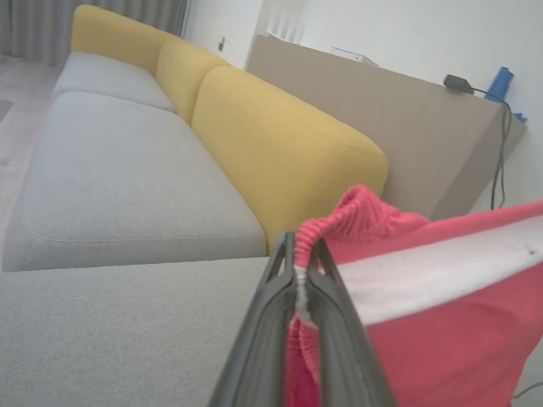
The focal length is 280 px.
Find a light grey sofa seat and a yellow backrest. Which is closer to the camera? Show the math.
Light grey sofa seat: at (96, 74), depth: about 152.8 cm
Yellow backrest: at (292, 156), depth: about 80.7 cm
Comparison: 80.7 < 152.8
Answer: yellow backrest
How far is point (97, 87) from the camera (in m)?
1.324
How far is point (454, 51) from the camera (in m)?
1.013
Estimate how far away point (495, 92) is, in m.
0.860
